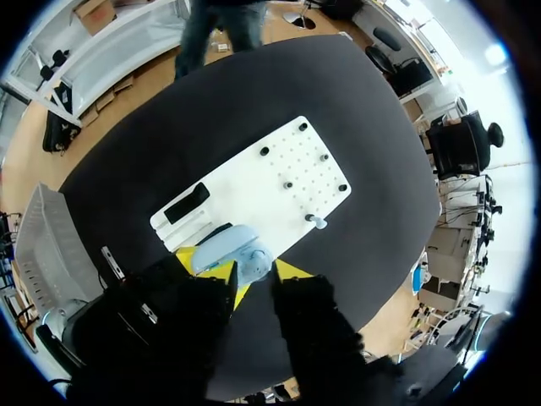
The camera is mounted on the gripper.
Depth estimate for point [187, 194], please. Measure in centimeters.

Approximately 23.9 cm.

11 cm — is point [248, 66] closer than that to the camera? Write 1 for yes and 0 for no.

0

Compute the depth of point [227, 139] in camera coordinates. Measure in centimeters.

Approximately 25.7 cm.

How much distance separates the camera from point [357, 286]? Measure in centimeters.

Approximately 29.5 cm.

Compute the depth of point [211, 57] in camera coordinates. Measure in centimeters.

Approximately 97.1 cm.

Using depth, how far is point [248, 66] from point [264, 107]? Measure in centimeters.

Approximately 10.0 cm.

